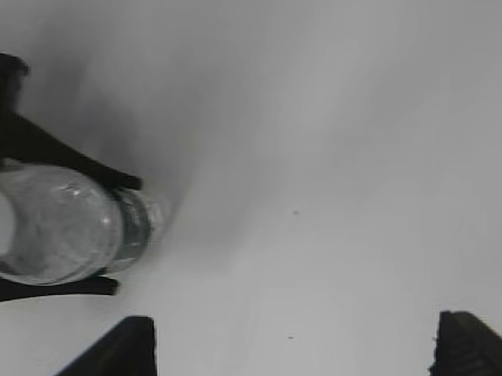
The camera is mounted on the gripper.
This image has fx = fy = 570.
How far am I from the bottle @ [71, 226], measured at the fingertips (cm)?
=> 17.6 cm.
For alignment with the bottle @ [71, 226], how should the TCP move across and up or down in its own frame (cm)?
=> 10.1 cm left, then 2.9 cm down.
